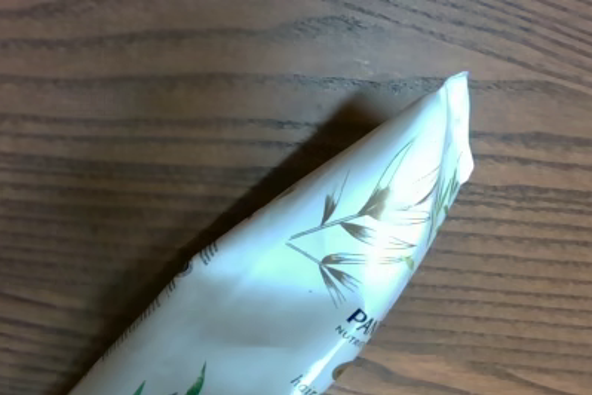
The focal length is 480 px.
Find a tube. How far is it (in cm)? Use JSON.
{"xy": [297, 311], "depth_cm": 14.3}
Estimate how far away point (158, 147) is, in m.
0.169
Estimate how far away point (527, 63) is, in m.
0.182
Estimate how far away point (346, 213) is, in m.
0.134
